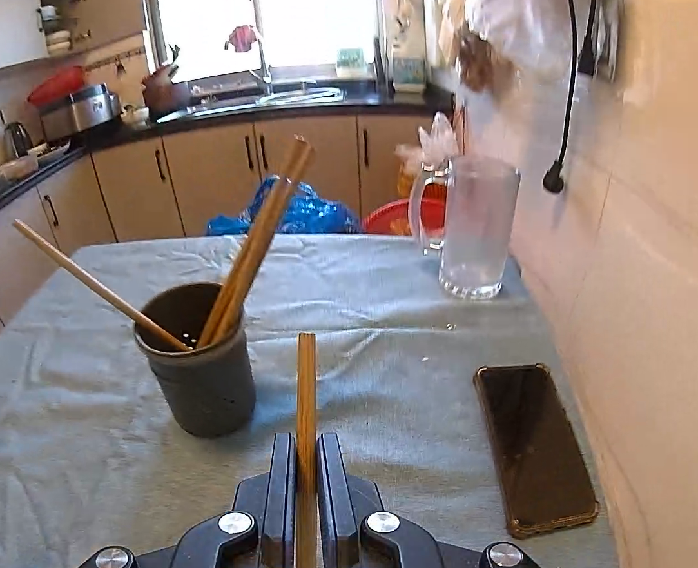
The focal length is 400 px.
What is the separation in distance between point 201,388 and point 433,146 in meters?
1.05

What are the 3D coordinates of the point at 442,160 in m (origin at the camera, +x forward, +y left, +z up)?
(1.138, -0.286, 0.376)

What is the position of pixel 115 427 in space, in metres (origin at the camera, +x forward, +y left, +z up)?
(0.289, 0.206, -0.123)

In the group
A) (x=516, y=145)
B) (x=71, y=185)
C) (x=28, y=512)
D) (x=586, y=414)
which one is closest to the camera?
(x=28, y=512)

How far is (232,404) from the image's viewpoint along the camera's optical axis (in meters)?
0.28

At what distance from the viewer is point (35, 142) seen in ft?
4.75

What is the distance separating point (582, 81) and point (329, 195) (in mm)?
1108

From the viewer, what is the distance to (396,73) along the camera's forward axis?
159.1 centimetres

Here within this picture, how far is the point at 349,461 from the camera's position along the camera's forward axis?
0.28 metres

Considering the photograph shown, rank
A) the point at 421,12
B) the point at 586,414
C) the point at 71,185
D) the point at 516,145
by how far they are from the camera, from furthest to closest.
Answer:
the point at 421,12 → the point at 71,185 → the point at 516,145 → the point at 586,414

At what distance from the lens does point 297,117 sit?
132.3 cm

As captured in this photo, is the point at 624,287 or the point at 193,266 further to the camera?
the point at 193,266

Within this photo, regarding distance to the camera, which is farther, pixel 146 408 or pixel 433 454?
pixel 146 408

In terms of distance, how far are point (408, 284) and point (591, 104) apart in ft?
1.29

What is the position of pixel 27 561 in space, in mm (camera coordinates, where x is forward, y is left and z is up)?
(167, 242, -204)

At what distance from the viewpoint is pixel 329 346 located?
38.2cm

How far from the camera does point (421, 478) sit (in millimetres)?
264

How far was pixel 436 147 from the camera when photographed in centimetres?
111.9

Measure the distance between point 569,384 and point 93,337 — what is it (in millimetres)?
524

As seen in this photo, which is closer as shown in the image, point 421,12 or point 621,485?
point 621,485

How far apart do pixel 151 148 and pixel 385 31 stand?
1.13m

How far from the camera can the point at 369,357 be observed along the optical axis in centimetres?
37.0

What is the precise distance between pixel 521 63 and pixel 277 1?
161.9cm
